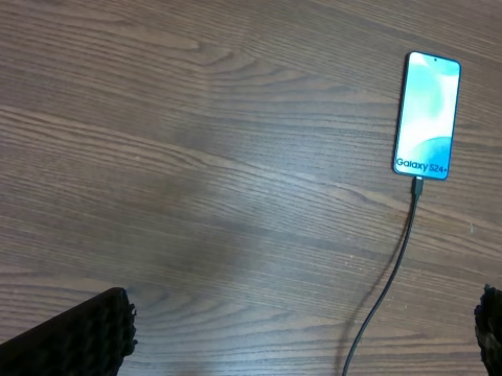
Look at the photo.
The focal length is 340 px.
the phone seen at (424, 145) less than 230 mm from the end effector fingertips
No
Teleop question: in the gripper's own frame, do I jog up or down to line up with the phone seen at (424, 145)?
Down
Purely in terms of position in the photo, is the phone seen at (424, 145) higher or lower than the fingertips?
Higher
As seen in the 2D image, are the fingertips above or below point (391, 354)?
Above
